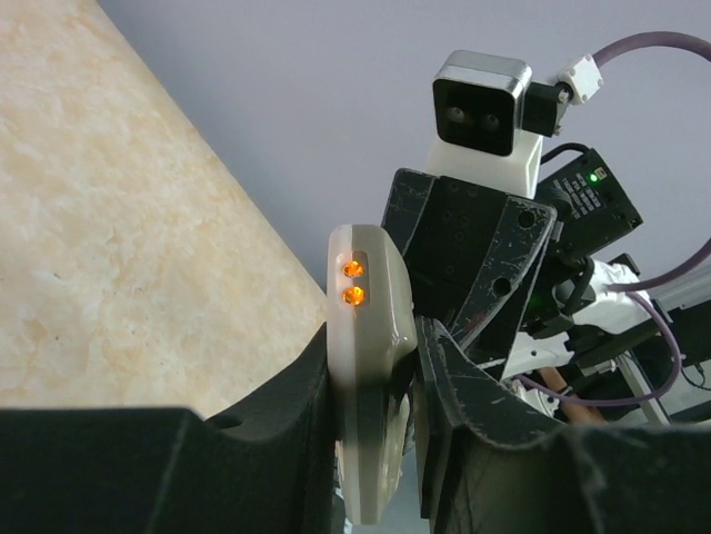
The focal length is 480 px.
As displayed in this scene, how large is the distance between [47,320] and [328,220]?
0.503 metres

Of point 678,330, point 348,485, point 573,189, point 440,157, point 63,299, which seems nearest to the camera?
point 348,485

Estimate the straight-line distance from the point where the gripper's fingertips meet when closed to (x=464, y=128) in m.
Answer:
0.131

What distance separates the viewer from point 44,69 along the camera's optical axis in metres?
0.544

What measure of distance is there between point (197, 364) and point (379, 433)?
0.446m

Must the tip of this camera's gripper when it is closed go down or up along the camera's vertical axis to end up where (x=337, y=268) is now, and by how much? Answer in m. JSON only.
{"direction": "up", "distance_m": 0.019}

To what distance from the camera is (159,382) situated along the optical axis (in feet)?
1.543

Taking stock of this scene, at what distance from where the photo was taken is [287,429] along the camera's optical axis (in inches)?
2.76

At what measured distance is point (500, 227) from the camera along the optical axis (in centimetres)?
21.8

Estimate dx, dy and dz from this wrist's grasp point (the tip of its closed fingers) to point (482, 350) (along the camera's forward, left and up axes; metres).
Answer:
(0.081, -0.053, -0.021)

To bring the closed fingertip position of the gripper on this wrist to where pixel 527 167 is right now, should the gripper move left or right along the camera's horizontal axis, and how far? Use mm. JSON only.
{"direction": "right", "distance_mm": 76}

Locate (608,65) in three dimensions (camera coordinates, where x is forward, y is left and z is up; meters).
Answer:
(0.671, -0.367, 0.293)

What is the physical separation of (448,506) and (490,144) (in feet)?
0.634

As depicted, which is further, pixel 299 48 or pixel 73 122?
pixel 299 48

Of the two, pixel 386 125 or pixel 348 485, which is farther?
pixel 386 125

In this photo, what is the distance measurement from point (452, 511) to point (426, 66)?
72.9cm

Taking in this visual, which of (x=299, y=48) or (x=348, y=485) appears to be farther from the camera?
(x=299, y=48)

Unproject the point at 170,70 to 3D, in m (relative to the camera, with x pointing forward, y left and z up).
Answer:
(0.774, 0.292, 0.310)

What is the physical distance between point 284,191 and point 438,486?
77.9cm

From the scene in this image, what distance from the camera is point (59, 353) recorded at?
403 mm

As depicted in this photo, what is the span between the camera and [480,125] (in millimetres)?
229

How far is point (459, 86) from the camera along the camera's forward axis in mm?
219

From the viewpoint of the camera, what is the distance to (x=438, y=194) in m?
0.237

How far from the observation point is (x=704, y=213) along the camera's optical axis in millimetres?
741

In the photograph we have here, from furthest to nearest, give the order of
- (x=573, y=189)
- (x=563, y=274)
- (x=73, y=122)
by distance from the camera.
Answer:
(x=73, y=122)
(x=563, y=274)
(x=573, y=189)

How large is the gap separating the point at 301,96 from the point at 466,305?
63.3 centimetres

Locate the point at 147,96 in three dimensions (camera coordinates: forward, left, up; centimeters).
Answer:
(68.1, 28.8, 23.7)
